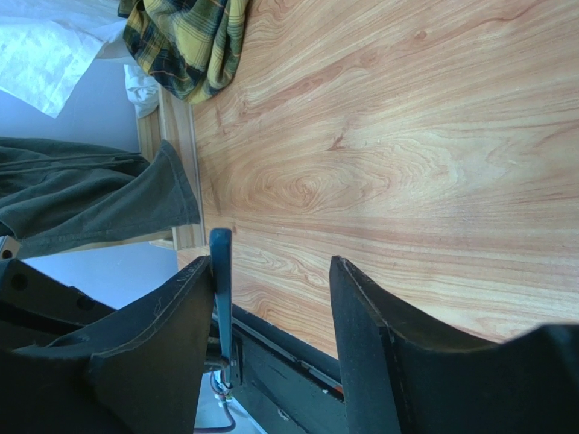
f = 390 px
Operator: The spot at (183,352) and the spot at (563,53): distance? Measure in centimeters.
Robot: Close to 21.6 cm.
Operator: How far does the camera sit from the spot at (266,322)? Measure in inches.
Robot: The depth is 20.6 in.
